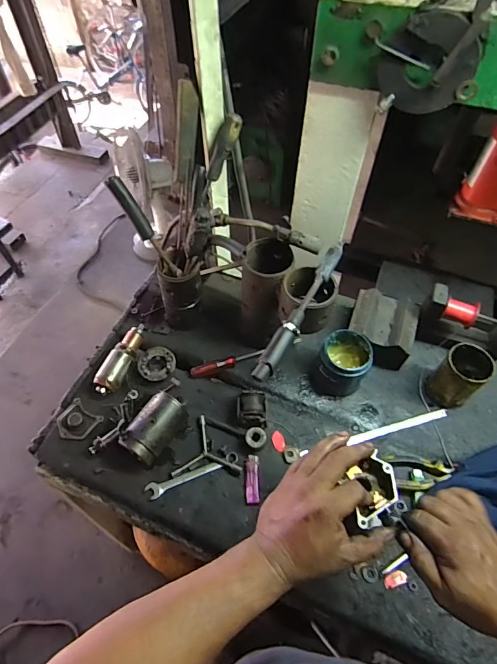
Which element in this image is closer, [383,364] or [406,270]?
[383,364]

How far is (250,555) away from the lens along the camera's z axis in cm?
44.4

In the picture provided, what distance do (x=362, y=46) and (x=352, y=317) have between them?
45.7 cm

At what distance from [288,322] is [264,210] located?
186.2cm

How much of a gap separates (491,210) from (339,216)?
0.313m

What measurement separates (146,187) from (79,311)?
2.371 feet

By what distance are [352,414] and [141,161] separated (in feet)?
5.004

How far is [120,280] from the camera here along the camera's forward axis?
7.298 feet

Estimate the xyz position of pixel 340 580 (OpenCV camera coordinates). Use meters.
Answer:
(0.139, 0.376, 0.648)

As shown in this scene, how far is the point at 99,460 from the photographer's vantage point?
73.2 cm

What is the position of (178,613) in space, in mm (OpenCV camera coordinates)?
(-67, 266, 396)

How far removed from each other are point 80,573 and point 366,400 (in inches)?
45.96

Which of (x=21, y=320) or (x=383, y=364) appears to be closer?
(x=383, y=364)

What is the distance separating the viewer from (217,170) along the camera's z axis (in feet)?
2.245

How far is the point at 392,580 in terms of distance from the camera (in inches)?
25.55

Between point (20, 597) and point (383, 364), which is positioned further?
point (20, 597)

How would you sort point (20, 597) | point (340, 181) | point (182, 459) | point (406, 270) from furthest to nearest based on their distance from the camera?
1. point (20, 597)
2. point (406, 270)
3. point (340, 181)
4. point (182, 459)

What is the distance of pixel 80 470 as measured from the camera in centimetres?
73.1

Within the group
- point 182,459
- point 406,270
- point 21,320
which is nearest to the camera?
point 182,459

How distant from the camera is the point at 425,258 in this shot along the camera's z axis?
4.847 feet

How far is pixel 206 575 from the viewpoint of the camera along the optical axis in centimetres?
42.9

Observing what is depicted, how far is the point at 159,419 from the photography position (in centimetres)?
71.6

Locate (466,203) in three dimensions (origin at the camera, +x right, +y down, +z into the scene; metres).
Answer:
(0.476, -0.282, 0.912)
